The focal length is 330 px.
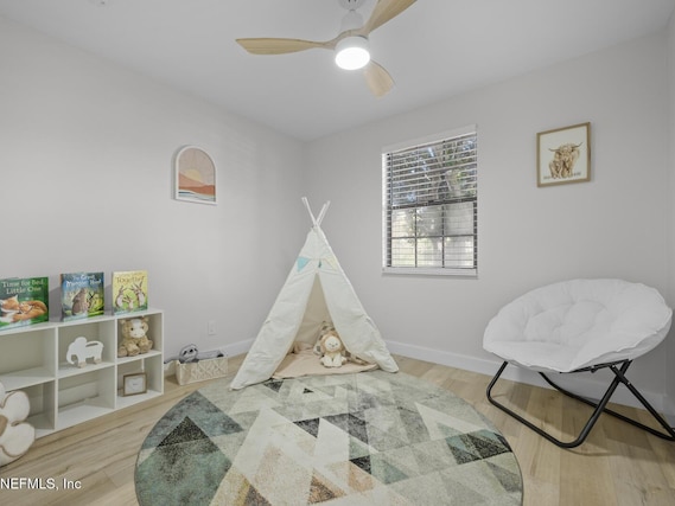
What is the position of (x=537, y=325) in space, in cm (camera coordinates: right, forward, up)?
(135, 222, -49)

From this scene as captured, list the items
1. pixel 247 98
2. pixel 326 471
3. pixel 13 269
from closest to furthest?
pixel 326 471
pixel 13 269
pixel 247 98

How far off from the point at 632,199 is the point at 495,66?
1320 millimetres

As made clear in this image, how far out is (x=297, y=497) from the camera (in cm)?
133

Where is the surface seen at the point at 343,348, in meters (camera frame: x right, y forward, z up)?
(0.05, 2.88, -0.85)

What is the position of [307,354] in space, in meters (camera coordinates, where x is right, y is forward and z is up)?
(-0.28, 3.01, -0.95)

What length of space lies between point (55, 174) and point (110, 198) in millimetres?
338

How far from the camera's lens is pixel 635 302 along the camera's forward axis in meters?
1.84

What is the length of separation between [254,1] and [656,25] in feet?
7.96

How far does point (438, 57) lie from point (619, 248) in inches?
70.9

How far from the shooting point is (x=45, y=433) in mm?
1782

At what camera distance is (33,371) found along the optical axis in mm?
1910

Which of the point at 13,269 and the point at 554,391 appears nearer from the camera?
the point at 13,269

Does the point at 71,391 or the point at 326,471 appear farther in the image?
the point at 71,391

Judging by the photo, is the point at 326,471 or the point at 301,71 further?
the point at 301,71

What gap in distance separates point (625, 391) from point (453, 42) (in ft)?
8.45

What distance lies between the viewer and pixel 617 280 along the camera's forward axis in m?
2.10

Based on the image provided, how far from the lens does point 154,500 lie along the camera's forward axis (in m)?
1.31

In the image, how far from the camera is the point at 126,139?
2.42 metres

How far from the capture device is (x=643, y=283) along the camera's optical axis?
2.16 meters

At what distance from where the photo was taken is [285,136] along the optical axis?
148 inches

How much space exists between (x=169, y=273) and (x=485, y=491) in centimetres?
256

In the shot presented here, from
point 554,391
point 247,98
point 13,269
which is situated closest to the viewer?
point 13,269
